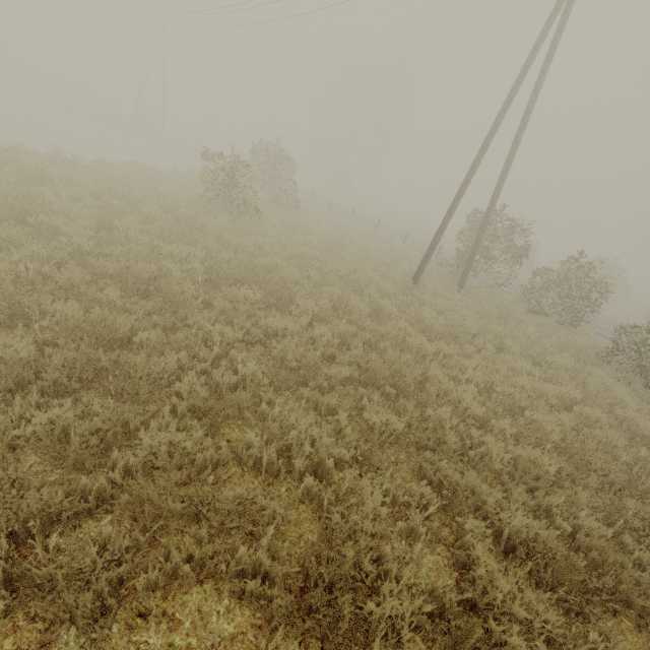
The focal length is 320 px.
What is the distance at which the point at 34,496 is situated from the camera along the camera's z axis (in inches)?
94.7

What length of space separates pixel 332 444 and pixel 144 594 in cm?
221

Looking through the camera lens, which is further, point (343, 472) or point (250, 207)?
point (250, 207)

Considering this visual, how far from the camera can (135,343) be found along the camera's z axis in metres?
4.92

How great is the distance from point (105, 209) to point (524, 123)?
13.5 meters

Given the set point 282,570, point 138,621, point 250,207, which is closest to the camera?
point 138,621

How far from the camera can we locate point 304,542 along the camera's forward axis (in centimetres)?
319

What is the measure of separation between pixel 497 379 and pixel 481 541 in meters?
4.11

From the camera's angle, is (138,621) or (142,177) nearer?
(138,621)

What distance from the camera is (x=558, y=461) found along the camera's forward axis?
4785mm

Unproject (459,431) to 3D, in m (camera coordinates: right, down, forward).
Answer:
(2.11, 1.66, 5.09)

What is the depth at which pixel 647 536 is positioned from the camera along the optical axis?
4535 millimetres

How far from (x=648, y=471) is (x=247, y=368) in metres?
6.31

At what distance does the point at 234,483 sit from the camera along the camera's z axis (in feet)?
11.5

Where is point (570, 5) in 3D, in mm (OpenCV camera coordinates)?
(7093, -9237, 9398)

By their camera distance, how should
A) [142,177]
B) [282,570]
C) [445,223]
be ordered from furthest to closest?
[142,177]
[445,223]
[282,570]

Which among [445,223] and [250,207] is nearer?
[445,223]

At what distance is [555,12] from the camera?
921 cm

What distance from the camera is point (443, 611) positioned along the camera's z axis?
2.92 m

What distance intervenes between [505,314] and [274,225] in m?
10.1

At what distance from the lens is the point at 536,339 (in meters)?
10.6
